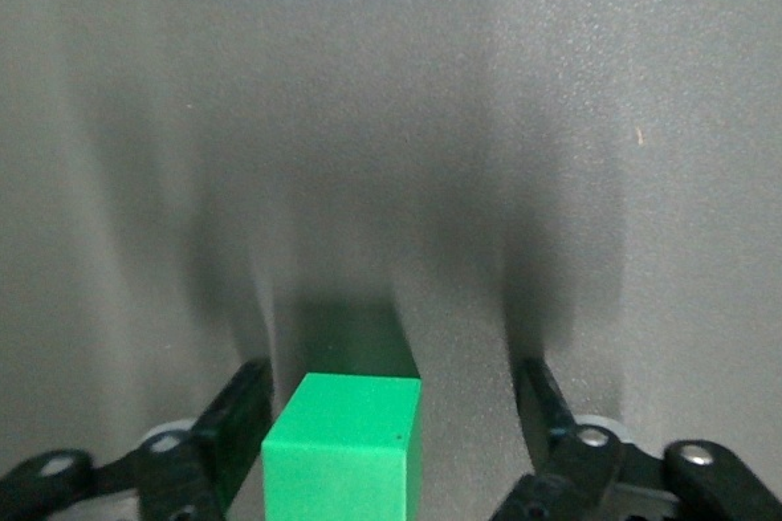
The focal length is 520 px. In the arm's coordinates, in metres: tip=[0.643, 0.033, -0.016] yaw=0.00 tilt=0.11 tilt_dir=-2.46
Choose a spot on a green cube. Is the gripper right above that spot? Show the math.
Green cube: pixel (346, 448)
Going straight down, the gripper lands at: (394, 402)
Error right in the image ≈ -0.005 m
Error up in the image ≈ 0.013 m (measured parallel to the ground, though from here the point appears below the landing spot)
Image right, in the arm's axes = (cos(yaw), sin(yaw)) = (cos(0.00), sin(0.00)) = (1.000, 0.000)
Image up, in the arm's axes = (-sin(yaw), cos(yaw)) = (0.000, 1.000)
Move = error right * image right + error up * image up = -0.005 * (1.000, 0.000) + 0.013 * (0.000, 1.000) = (-0.005, 0.013) m
Goal = tip + move = (0.643, 0.033) + (-0.005, 0.013) = (0.638, 0.046) m
Length of the move = sqrt((-0.005)^2 + 0.013^2) = 0.014 m
Lined up (within 0.02 m)? 0.014 < 0.02, so yes
